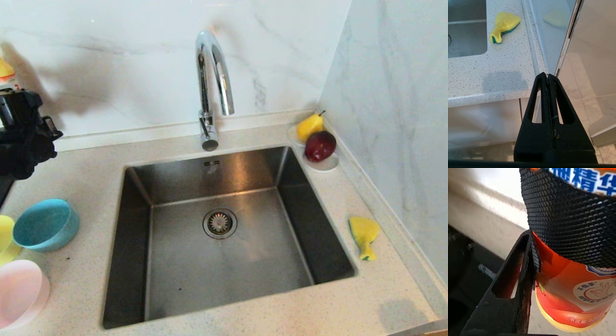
Q1. I wonder if the spot at pixel (478, 314) is further away from the camera than the spot at pixel (544, 277). Return a boolean.
A1. False

Q2. How far away does the spot at pixel (499, 291) sit from the point where this was shot?
A2. 9.3 cm

Q3. Where along the depth axis is the detergent bottle at (577, 282), counting from the camera?
A3. 9.3 cm

Q4. The spot at pixel (513, 220) closer than 70 cm to the lens? Return a boolean.
A4. True

Q5. Would you say the spot at pixel (597, 226) is behind the spot at pixel (567, 288), depth-wise, from the camera's view? Return a boolean.
A5. False

